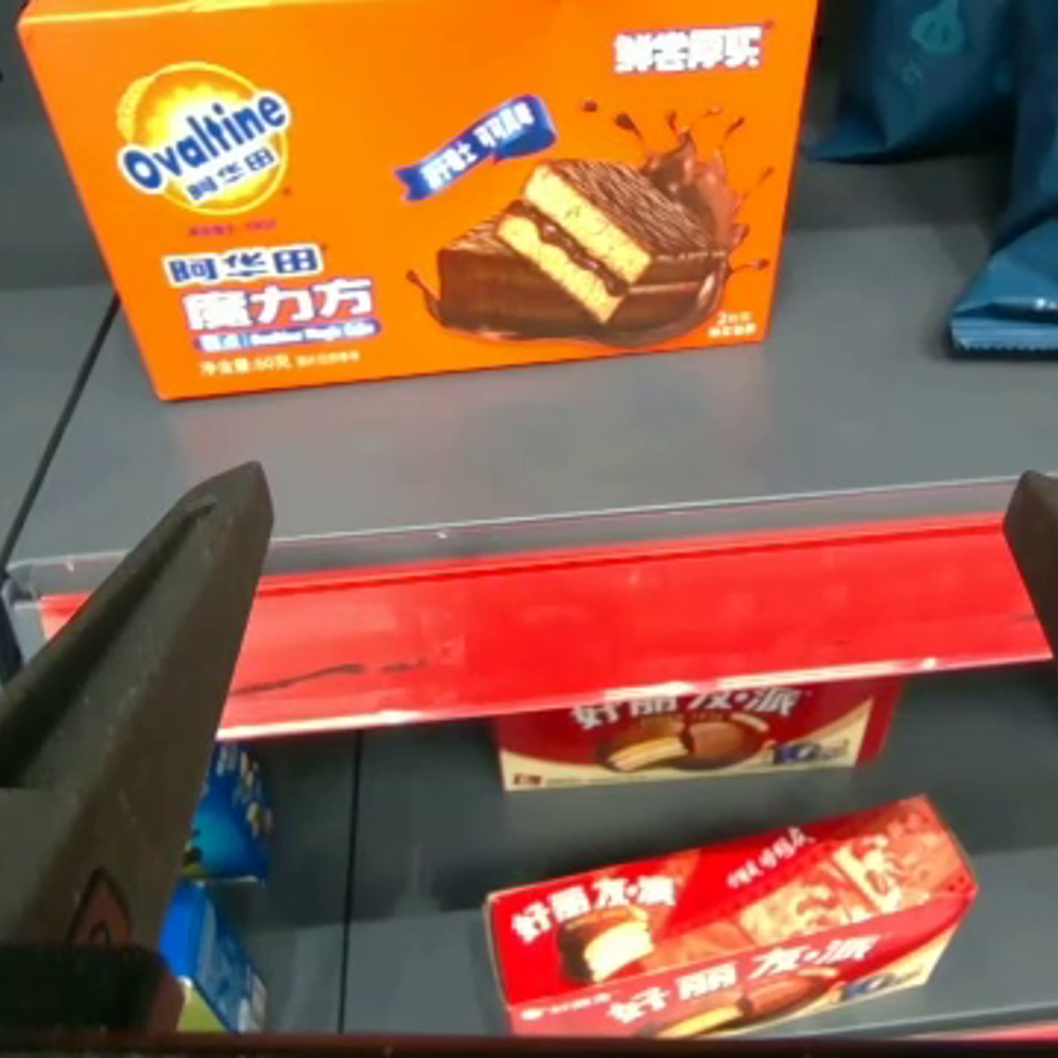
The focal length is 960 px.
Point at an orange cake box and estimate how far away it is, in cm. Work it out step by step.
Pixel: (415, 186)
Edges: (83, 199), (786, 199)
Size in pixels = 786 - 83 = 703 px
Physical size ≈ 20.4 cm
Distance from the camera = focal length * physical size / size in pixels = 960 * 20.4 / 703 = 27.9 cm
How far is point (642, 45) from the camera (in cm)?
26.0
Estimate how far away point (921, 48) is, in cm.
37.1
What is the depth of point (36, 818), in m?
0.071
